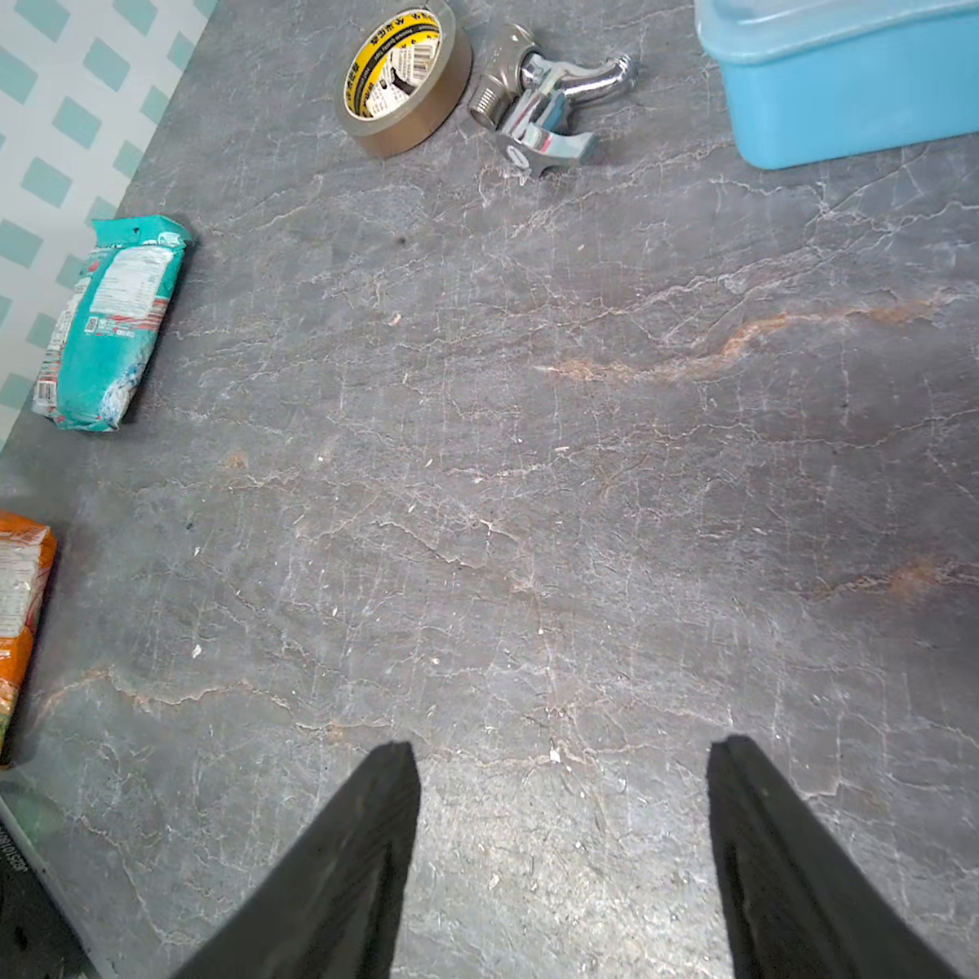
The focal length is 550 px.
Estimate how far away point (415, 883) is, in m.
0.245
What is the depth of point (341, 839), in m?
0.074
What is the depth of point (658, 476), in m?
0.247
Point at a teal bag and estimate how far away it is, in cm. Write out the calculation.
Location: (108, 324)
Edges: (70, 429), (148, 216)
Apparent span = sqrt((148 - 70)^2 + (429 - 216)^2) = 227 px
Physical span: about 17.2 cm
Depth = focal length * physical span / apparent span = 550 * 17.2 / 227 = 41.7 cm
